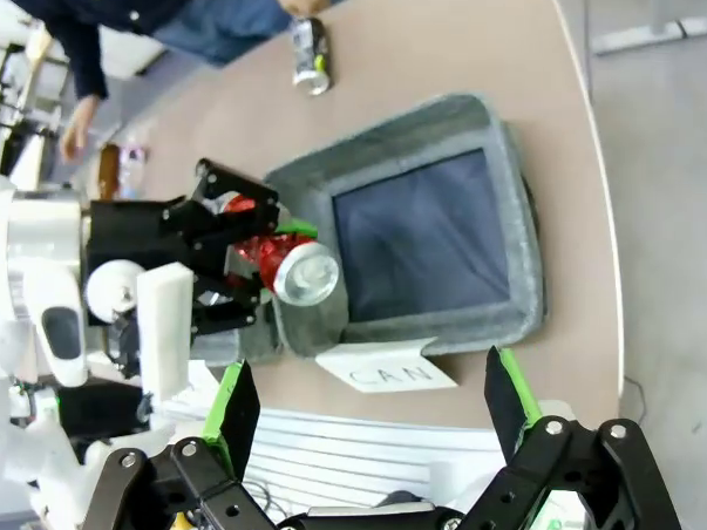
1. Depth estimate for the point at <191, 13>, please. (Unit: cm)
Looks like 68.2 cm.
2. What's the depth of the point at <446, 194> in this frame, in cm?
Close to 45.8 cm.
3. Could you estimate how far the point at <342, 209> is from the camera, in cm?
Around 53.6 cm.
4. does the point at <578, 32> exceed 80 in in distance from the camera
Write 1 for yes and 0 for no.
0
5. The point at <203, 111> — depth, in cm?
74.2 cm, roughly.
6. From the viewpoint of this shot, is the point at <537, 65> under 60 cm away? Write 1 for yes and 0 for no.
1
